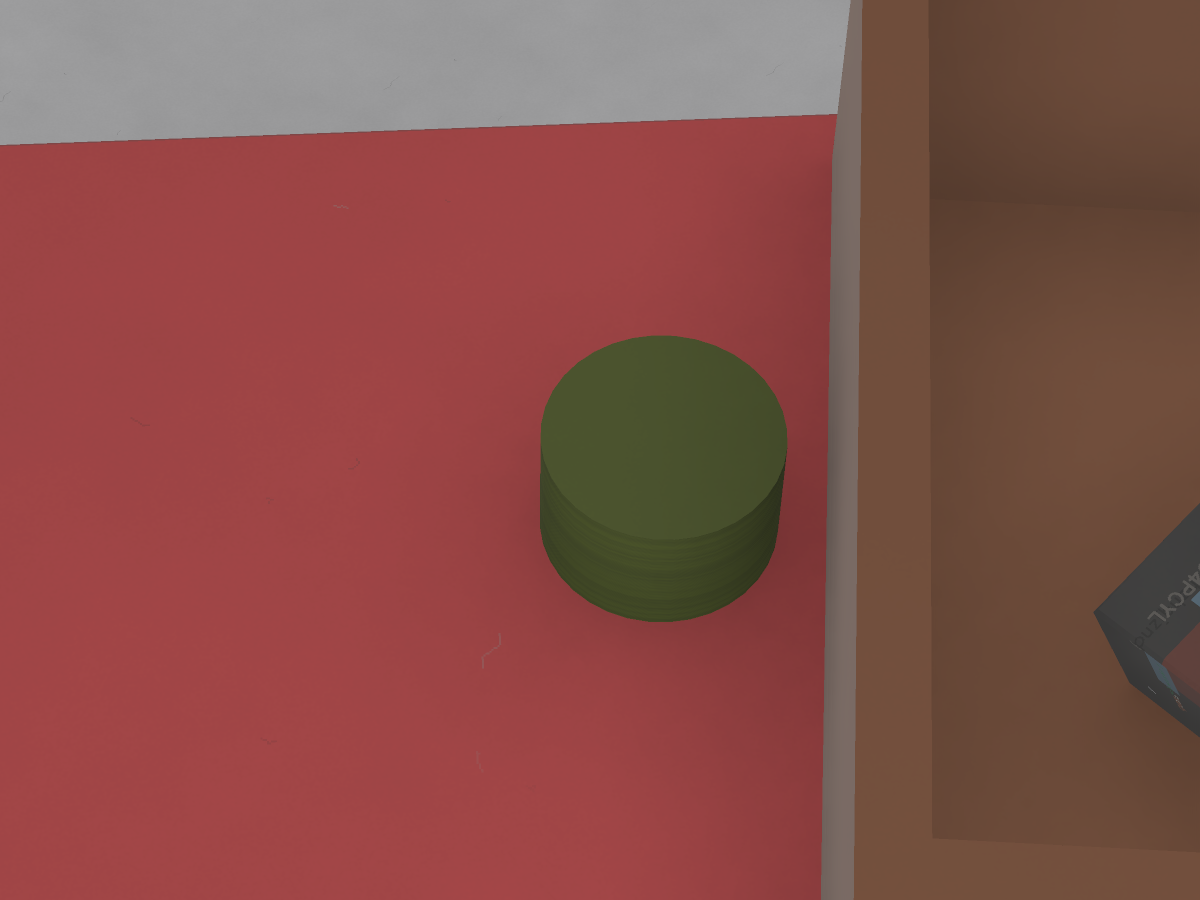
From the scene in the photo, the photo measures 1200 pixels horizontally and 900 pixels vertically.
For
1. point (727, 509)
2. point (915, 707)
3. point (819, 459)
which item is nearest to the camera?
point (915, 707)

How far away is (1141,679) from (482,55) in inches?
25.58

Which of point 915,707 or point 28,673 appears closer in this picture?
point 915,707

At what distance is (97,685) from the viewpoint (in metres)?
0.617

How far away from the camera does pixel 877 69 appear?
23.69 inches

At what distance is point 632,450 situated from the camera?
0.614 meters

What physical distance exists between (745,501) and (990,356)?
0.073 m

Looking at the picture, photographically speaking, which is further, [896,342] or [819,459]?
[819,459]

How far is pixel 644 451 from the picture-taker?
0.614 meters

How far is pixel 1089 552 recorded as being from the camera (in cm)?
63.3

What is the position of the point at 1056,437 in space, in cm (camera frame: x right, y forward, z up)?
(8.4, 64.7, 0.2)

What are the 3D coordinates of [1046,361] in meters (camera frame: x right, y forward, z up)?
(0.083, 0.656, 0.017)

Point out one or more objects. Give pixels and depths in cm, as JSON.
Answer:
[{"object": "cylinder", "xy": [661, 477], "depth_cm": 61.1}]

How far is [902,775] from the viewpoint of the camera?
52.5 centimetres

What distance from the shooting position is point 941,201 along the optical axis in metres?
0.677

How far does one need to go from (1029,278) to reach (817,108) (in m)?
0.594

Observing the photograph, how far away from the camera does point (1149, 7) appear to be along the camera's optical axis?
62.9 cm

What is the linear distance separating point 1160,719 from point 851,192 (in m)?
0.107
